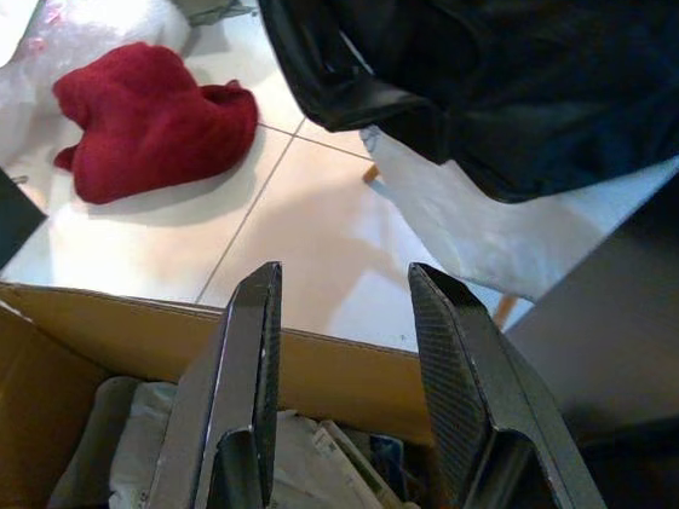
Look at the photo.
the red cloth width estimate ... 12.4 inches
